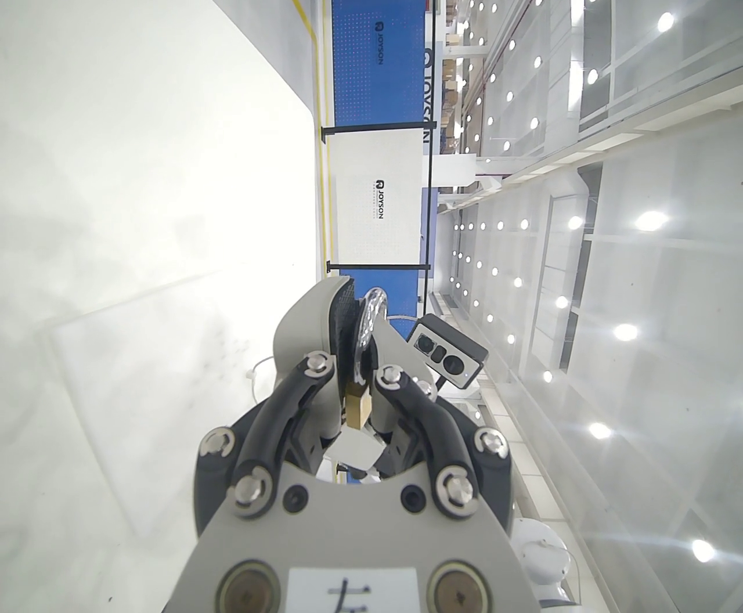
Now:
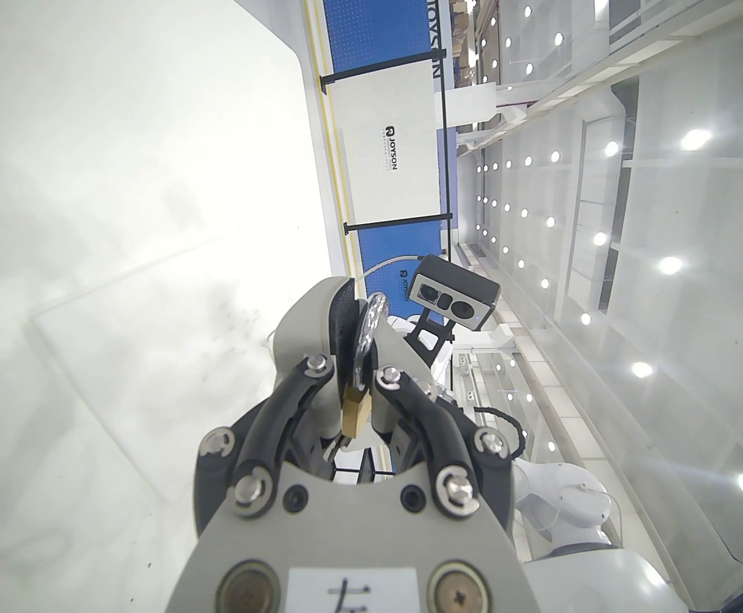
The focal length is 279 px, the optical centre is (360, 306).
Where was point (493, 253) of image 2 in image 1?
[464, 305]
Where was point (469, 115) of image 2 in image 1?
[451, 179]
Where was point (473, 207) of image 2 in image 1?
[449, 261]
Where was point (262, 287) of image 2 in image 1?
[254, 318]
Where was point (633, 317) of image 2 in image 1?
[591, 378]
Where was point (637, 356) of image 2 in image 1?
[595, 416]
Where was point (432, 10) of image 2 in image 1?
[427, 84]
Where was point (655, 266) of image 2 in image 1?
[612, 332]
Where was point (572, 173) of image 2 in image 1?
[538, 240]
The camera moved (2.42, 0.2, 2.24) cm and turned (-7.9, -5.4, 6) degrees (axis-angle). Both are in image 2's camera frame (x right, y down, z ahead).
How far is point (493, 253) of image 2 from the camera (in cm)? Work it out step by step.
In image 1: (464, 305)
Lens distortion: small
Without the rotation = (464, 305) rotated by (7.9, 5.4, -6) degrees = (494, 252)
Parallax in x = 494 - 493 = 1 px, too small to triangulate
Estimated depth: about 1037.2 cm
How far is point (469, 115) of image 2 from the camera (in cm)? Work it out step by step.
In image 1: (451, 179)
Lens distortion: small
Without the rotation = (451, 179) rotated by (7.9, 5.4, -6) degrees = (472, 112)
Parallax in x = 472 - 469 = 3 px, too small to triangulate
Estimated depth: about 761.5 cm
